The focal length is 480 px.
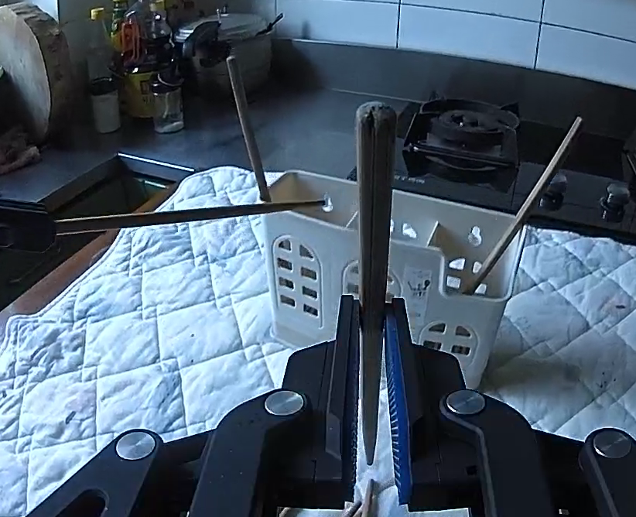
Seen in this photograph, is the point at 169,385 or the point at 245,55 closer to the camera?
the point at 169,385

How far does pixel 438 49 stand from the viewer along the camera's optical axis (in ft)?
3.284

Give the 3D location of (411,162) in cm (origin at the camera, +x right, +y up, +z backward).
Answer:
(15.7, 16.2, -78.4)

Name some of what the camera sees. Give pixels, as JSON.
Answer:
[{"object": "light chopstick", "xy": [374, 207]}, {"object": "white utensil holder", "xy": [394, 265]}]

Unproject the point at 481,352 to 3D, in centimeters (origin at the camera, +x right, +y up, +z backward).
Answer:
(12.2, -7.4, -34.4)

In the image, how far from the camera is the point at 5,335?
426mm

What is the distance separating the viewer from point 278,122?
948 mm

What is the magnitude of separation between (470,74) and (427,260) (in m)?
0.834

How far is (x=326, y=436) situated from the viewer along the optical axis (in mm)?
75

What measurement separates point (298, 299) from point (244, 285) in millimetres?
125

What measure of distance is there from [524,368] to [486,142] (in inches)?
19.56

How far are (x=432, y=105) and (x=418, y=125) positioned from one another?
0.336 feet

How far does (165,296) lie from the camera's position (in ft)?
1.583

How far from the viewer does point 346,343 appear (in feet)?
0.326

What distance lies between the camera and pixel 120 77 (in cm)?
89.8

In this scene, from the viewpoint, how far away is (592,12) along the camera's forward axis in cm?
79.9

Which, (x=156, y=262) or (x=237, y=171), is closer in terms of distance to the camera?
(x=156, y=262)

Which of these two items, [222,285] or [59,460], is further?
[222,285]
